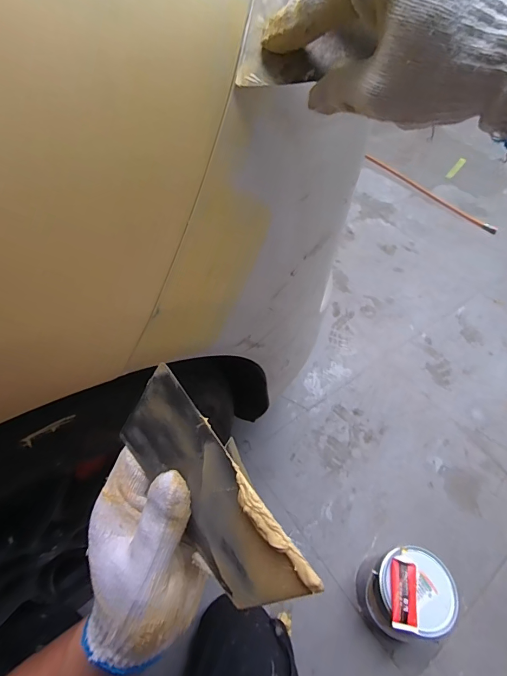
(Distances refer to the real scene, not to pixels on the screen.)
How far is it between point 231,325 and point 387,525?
807 millimetres

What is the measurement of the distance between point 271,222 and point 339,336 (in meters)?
1.011

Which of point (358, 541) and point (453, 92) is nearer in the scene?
point (453, 92)

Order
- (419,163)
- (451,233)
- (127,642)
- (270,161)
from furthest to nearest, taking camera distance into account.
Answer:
1. (419,163)
2. (451,233)
3. (270,161)
4. (127,642)

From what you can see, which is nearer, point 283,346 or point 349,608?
point 283,346

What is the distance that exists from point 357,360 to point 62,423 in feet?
3.446

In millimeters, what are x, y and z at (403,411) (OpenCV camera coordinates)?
(452, 221, 1152)

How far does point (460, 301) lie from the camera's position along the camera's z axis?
1.494m

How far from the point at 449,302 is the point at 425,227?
434mm

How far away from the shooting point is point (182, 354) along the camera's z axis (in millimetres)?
367

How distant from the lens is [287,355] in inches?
25.83

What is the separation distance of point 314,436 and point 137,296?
35.72 inches

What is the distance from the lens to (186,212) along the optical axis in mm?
265

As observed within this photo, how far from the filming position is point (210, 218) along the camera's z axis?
28.0cm

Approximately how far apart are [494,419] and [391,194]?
3.589 feet

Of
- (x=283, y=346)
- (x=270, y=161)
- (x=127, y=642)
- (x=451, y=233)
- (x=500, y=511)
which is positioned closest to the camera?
(x=127, y=642)

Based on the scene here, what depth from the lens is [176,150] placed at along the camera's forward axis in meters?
0.244

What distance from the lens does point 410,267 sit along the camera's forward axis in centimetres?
152.0

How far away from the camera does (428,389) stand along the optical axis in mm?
1199

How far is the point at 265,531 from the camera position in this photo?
0.194 metres

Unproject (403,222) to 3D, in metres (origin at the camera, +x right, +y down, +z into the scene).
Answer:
(0.675, -0.521, 1.720)

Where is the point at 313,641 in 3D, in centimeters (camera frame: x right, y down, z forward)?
(12.9, 65.0, 81.8)

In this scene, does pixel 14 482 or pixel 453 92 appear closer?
pixel 453 92
